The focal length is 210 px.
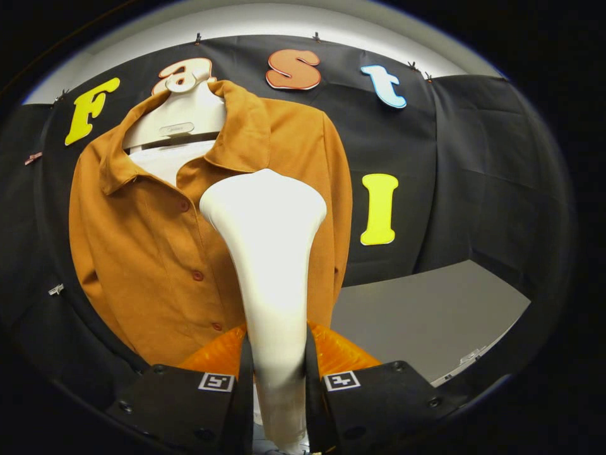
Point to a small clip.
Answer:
[56, 289]

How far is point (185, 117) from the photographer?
19.0 centimetres

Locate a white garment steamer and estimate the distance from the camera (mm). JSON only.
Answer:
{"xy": [269, 253], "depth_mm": 104}

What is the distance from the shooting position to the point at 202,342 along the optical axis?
0.766 feet

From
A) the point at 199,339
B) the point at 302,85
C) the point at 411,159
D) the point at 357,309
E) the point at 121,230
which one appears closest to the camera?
the point at 121,230

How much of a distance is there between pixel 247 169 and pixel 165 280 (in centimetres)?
18.2

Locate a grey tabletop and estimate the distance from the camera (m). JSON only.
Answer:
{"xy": [426, 316], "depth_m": 0.299}

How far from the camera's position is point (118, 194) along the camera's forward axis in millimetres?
171

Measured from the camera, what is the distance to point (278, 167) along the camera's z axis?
0.221 metres

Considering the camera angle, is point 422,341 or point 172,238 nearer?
point 172,238

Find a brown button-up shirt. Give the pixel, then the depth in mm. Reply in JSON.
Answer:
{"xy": [142, 253], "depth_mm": 194}

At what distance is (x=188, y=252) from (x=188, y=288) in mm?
57

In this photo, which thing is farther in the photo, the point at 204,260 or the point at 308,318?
the point at 308,318

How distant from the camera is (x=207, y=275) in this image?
22.0 cm

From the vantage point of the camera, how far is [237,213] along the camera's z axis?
0.347 ft

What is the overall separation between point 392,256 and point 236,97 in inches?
35.90

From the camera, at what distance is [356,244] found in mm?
800

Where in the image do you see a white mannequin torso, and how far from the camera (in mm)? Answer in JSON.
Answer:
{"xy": [180, 117], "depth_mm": 189}

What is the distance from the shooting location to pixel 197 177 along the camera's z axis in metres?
0.194

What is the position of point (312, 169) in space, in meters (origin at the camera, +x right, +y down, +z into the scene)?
(0.013, -0.078, 0.234)

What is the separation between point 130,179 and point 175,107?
125 mm

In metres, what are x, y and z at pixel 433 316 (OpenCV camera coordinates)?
(0.253, 0.183, 0.296)
